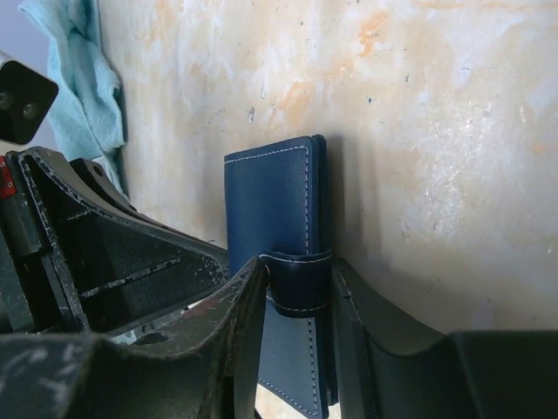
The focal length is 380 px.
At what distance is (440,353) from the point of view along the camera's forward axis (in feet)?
0.12

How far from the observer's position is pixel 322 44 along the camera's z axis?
0.487 ft

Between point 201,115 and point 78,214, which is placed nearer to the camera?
point 78,214

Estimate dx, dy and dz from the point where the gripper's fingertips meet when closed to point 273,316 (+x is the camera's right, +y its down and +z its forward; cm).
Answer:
(-1.1, 2.2, 0.4)

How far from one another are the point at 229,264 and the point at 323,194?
0.220 feet

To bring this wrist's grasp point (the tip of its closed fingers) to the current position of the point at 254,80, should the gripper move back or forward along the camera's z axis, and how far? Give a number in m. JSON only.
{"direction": "forward", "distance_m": 0.045}

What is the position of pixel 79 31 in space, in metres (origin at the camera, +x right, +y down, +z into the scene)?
(-0.245, -0.220, 0.486)

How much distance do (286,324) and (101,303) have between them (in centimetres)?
9.8

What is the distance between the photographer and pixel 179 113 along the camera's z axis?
0.28 m

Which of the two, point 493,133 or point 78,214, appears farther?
point 78,214

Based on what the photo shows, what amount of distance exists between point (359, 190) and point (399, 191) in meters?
0.02

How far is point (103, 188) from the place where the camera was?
0.22 m

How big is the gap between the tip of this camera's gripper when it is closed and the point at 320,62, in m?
0.08

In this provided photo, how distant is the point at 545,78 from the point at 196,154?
0.707ft

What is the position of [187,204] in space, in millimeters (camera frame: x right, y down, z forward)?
(-68, -3, 287)

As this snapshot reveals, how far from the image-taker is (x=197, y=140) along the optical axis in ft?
0.85

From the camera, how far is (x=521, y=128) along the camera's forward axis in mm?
89

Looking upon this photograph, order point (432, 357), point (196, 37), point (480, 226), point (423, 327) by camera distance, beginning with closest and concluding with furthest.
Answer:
point (432, 357) → point (423, 327) → point (480, 226) → point (196, 37)

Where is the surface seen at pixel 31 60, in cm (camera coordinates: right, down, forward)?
(-36.4, -22.0, 58.6)

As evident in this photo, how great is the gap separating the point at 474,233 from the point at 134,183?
0.37 metres

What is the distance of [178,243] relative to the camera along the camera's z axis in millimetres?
189

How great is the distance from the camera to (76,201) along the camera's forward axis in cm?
18.5

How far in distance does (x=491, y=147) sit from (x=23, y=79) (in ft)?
0.75

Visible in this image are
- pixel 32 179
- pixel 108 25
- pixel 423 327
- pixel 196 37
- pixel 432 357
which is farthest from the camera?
pixel 108 25

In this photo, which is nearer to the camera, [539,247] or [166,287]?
[539,247]

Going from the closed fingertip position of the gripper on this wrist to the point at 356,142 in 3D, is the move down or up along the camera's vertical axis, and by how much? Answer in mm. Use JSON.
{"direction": "up", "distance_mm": 46}

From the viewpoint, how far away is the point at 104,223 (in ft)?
0.62
